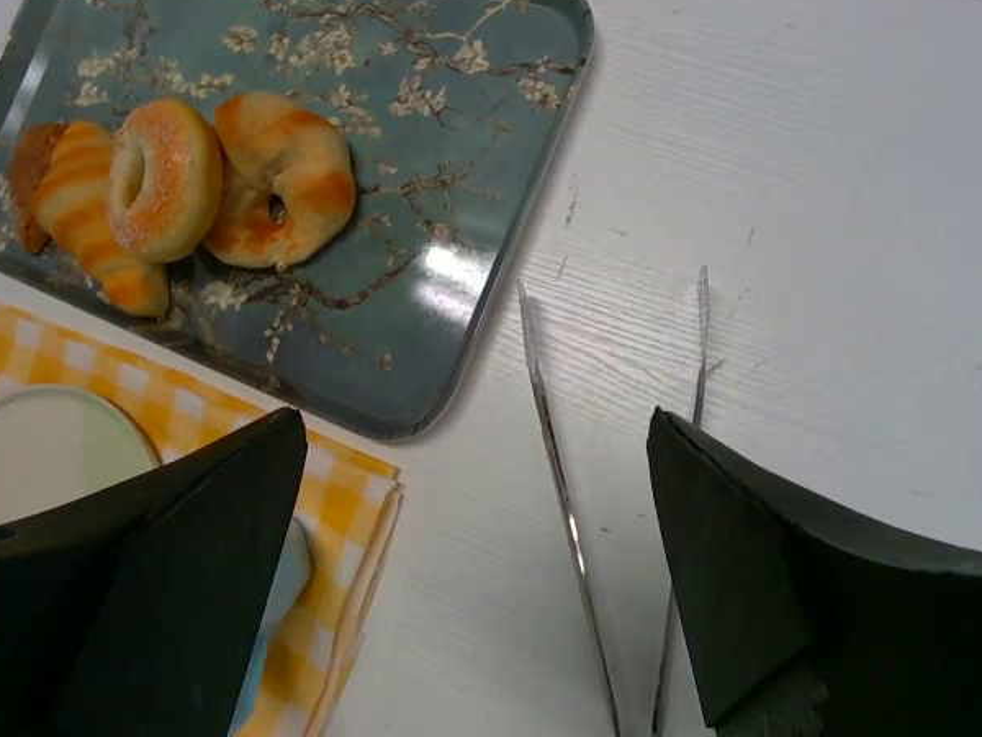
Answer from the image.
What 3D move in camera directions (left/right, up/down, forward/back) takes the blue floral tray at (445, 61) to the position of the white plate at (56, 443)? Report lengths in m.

left: 0.272 m / down: 0.254 m / forward: 0.020 m

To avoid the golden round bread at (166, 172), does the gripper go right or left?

right

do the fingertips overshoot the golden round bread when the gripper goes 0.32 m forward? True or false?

true

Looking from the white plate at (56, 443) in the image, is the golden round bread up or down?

up

